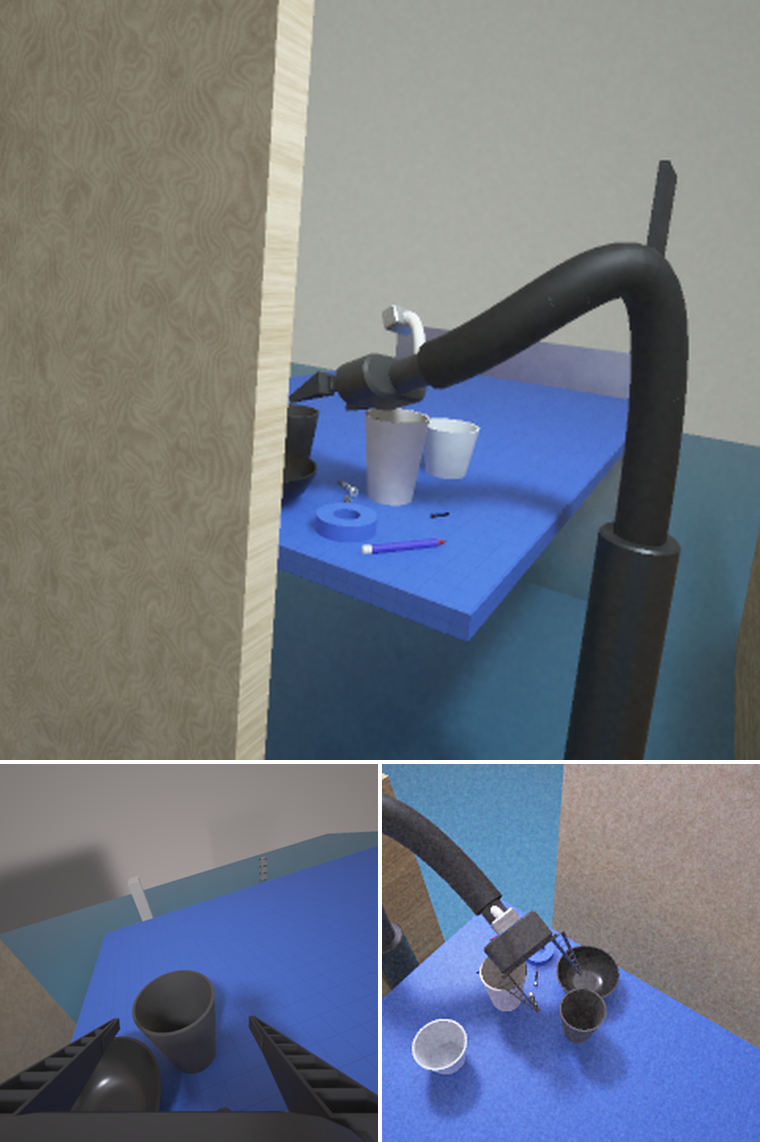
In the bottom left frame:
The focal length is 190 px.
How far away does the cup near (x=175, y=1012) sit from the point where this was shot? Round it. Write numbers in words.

twenty-five centimetres

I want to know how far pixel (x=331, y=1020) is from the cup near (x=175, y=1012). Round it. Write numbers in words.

nineteen centimetres

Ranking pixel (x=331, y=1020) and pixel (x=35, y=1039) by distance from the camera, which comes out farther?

pixel (x=35, y=1039)

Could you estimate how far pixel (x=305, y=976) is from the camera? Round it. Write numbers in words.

thirty centimetres

